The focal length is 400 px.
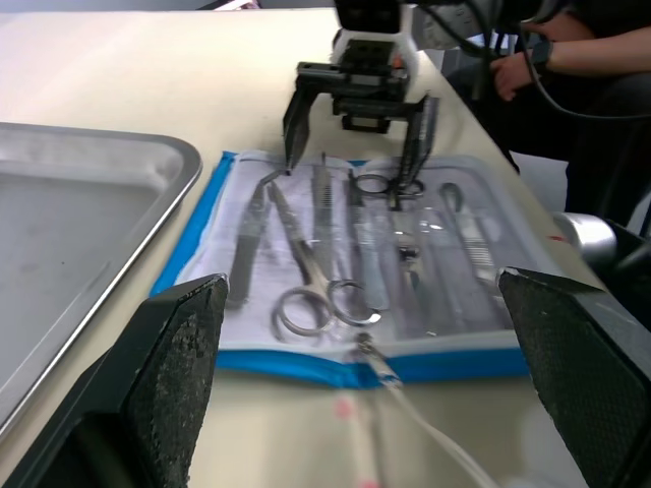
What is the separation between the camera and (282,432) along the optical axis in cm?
15.2

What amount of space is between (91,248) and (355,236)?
0.15 m

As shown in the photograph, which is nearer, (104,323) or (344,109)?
(104,323)

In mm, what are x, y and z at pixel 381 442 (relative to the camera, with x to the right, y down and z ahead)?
(21, 74, 148)

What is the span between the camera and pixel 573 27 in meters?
0.88

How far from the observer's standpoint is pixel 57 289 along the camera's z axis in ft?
0.68

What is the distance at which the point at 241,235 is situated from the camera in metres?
0.23

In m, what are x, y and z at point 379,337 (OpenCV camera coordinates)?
(0.024, 0.041, 0.176)

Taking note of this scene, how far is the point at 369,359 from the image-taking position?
0.17 metres

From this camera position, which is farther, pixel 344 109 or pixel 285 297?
pixel 344 109

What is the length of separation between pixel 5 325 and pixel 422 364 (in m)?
0.20

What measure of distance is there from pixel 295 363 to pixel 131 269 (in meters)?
0.11

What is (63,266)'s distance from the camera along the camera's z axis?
0.22 meters

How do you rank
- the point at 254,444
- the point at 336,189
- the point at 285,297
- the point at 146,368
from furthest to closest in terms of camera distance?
the point at 336,189, the point at 285,297, the point at 254,444, the point at 146,368

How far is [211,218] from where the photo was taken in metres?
0.23

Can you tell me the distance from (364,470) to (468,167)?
0.676 feet

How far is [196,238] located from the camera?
0.727 ft

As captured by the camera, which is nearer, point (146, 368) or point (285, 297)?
point (146, 368)

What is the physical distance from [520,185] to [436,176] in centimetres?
5.3

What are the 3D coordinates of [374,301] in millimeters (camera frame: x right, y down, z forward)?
(23, 28, 192)

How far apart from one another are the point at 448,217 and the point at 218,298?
0.17 meters

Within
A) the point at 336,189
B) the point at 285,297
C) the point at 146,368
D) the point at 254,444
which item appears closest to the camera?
the point at 146,368

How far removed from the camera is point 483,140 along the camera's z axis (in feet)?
0.99
